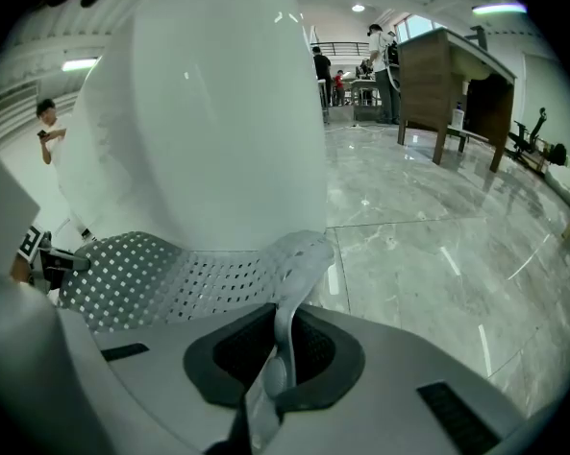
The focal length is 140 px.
Prompt: Of the two, the tub seen at <206, 113> and the point at <413, 241>, which one is farther back? Reply in plain English.
Response: I'd go with the point at <413, 241>.

Prompt: Calculate the distance from the point at <413, 241> to the point at <274, 146>. Reply in plain English.
Response: It's about 360 millimeters.

Prompt: From where this photo was taken, how far away is the point at <229, 244>? Reply in plain English.
Response: 348 millimeters.

